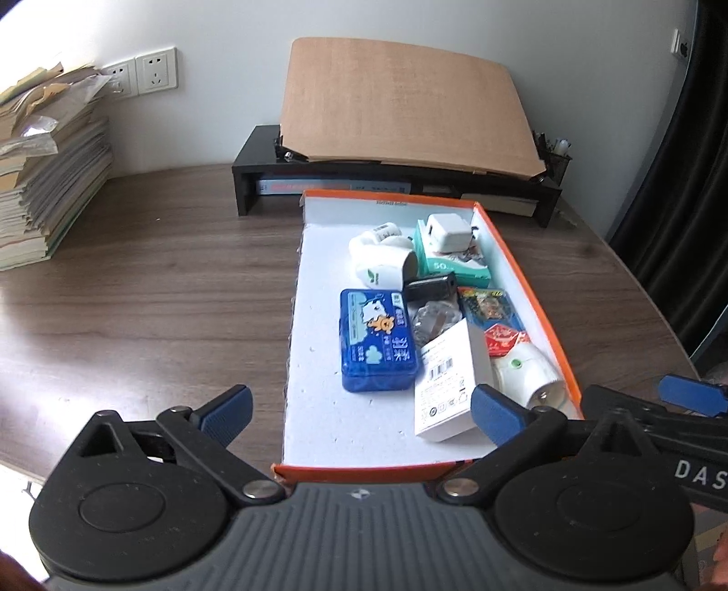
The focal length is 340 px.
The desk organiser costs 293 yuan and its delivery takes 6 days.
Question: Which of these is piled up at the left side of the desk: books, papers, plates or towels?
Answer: Papers

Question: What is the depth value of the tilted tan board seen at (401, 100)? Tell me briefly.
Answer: I'd say 42.0 centimeters.

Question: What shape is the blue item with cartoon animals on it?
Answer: Rectangular with rounded corners

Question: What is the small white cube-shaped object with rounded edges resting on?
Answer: A green and white box

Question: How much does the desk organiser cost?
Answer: The desk organiser costs 293 yuan.

